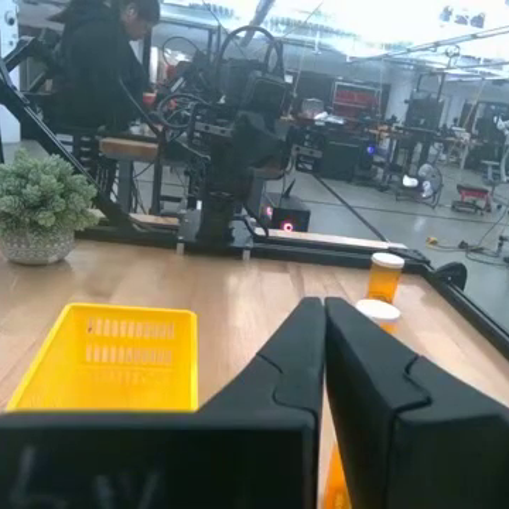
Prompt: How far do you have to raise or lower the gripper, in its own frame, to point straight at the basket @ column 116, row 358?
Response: 17.7 cm down

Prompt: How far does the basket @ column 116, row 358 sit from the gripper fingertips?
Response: 34.5 cm

